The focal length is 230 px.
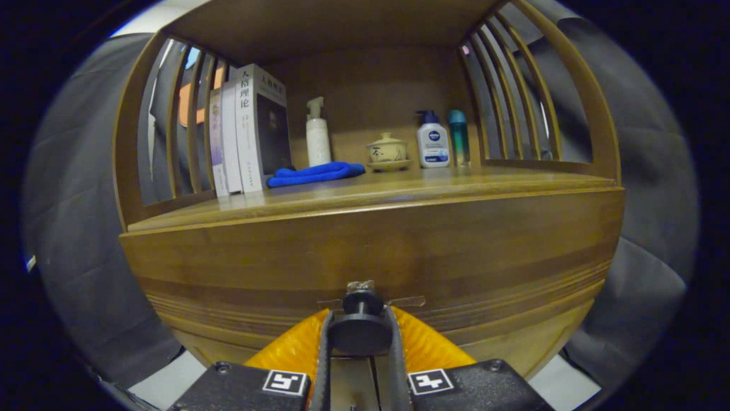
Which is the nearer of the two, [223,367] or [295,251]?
[223,367]

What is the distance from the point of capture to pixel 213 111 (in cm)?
30.6

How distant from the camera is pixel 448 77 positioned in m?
0.432

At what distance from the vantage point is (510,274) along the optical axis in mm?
139

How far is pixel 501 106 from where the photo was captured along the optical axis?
12.98 inches

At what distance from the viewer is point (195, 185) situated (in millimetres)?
295

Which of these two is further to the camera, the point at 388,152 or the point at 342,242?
the point at 388,152

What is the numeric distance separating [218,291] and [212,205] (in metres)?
0.107

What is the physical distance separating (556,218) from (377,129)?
0.407m

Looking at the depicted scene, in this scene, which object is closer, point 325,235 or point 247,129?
point 325,235

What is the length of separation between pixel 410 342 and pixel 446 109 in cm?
50.9

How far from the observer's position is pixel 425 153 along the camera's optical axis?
436mm

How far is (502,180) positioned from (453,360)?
0.142 m

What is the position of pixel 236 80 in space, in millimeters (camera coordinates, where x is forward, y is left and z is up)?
(293, 223, 258)

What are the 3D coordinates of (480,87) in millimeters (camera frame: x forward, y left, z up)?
(384, -249, 299)

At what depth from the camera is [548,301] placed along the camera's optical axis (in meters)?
0.143

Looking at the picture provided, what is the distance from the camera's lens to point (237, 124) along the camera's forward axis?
31.3cm

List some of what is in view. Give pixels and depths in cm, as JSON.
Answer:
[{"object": "white lotion bottle", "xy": [432, 140], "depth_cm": 42.8}, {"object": "white pump bottle", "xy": [318, 136], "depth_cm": 42.8}, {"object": "countertop stand books", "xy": [246, 134], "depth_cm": 31.8}, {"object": "small lidded ceramic cup", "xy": [387, 151], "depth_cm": 40.2}, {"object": "blue cloth", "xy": [318, 173], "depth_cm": 34.8}, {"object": "round dark knob", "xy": [361, 326], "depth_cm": 10.3}]
